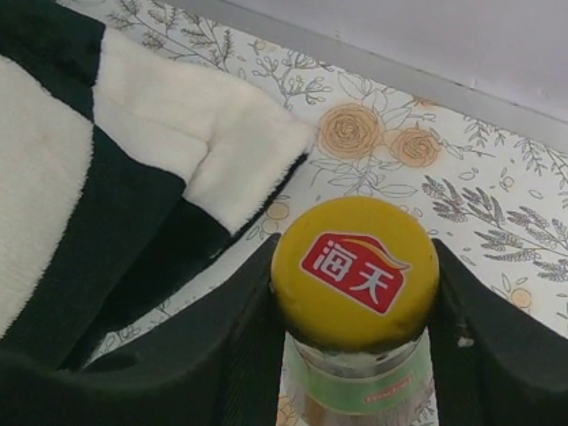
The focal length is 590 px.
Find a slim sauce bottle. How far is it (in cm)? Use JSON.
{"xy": [355, 255], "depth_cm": 11.2}
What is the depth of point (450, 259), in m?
0.128
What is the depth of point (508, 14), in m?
0.309
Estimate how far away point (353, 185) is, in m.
0.334
